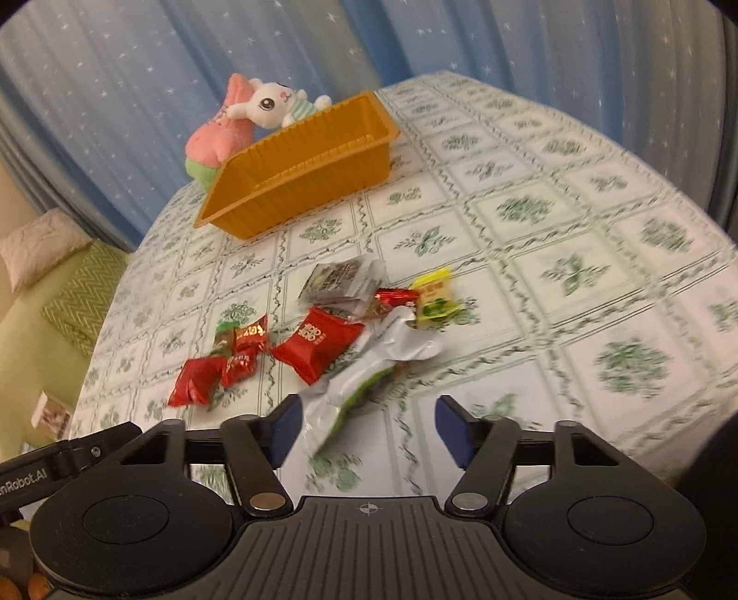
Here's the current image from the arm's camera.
**If you stretched a string from the orange tray at [354, 126] straight to the bright red snack packet at [321, 336], how long would it be?
1: 21.2 cm
2: 39.4 cm**
2

**Jaw opening for the bright red snack packet at [321, 336]?
1: 0.9 cm
2: 3.6 cm
3: 1.8 cm
4: 7.1 cm**
2

**Which is closer: the orange tray at [354, 126], the bright red snack packet at [321, 336]?
1: the orange tray
2: the bright red snack packet**
2

